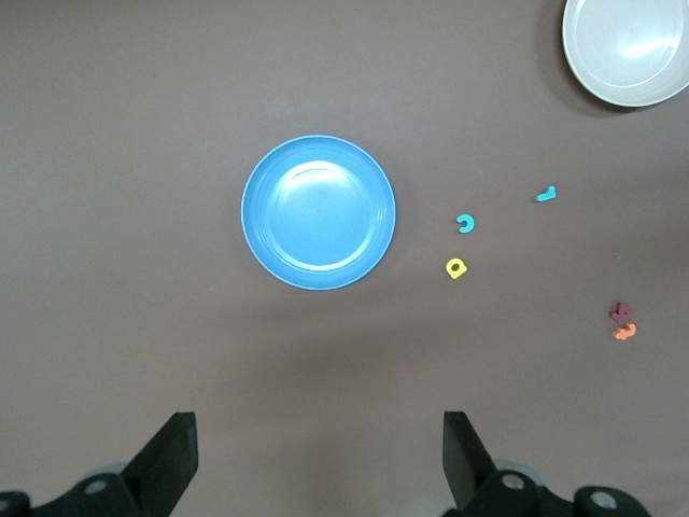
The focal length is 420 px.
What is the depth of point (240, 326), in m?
0.578
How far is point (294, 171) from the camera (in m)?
0.541
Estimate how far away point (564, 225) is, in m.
0.571
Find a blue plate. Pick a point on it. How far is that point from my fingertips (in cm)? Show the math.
Where the fingertips would meet: pixel (321, 421), depth ≈ 16.4 cm
Blue plate: pixel (319, 199), depth ≈ 54.9 cm
Forward = object depth - fingertip depth = 54.9 - 16.4 = 38.5 cm
Right of the fingertips ≈ -2.7 cm
Down from the fingertips ≈ -14.5 cm
Distance = √(forward² + right² + down²) = √(38.5² + (-2.7)² + (-14.5)²) = 41.2 cm
